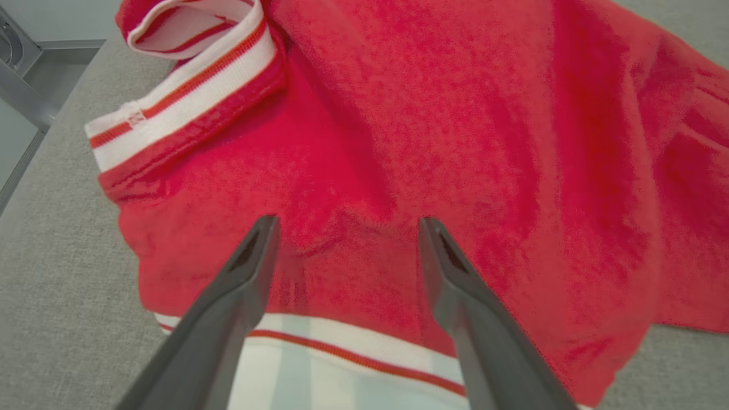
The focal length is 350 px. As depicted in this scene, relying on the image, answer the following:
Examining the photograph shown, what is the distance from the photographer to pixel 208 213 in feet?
0.383

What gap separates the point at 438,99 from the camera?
0.418 ft

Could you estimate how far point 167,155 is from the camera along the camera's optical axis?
0.115 meters

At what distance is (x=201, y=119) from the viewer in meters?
0.116

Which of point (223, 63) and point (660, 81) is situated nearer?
point (223, 63)

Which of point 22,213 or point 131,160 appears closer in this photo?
point 131,160

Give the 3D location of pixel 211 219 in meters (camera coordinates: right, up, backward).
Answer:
(-0.054, -0.005, -0.117)

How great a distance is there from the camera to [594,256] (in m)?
0.129

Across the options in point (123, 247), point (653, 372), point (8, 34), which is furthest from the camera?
point (8, 34)

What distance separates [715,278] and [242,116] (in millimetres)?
192

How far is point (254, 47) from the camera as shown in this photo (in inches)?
4.59

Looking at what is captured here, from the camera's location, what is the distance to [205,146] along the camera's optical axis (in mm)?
122

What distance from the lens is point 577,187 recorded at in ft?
0.445

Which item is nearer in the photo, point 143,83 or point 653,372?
point 653,372

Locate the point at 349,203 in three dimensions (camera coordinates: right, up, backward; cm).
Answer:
(-0.5, 0.0, -11.7)

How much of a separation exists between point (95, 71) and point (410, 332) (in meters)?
0.280

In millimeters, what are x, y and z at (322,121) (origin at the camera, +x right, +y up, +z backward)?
(-16, 31, -127)

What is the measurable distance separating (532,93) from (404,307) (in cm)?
8.9

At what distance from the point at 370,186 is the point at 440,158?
0.081ft

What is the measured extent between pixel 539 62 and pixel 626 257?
3.01 inches

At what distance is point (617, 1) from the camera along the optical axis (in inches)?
9.21

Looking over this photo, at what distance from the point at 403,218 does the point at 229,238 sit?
2.37 inches

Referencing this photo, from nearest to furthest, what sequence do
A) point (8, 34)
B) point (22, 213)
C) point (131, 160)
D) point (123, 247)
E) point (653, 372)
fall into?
point (131, 160)
point (653, 372)
point (123, 247)
point (22, 213)
point (8, 34)
